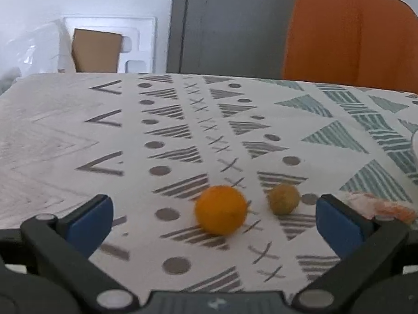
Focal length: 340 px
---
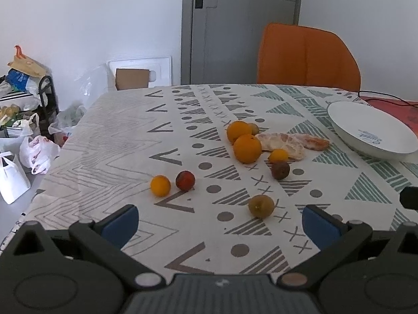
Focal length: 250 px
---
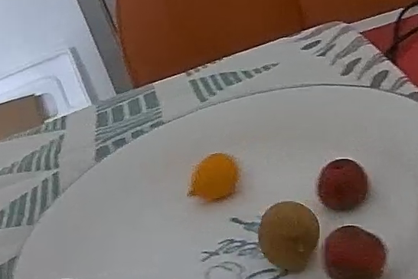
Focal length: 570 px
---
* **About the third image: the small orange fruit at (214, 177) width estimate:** 26 millimeters
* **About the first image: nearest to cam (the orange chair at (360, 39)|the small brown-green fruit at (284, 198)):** the small brown-green fruit
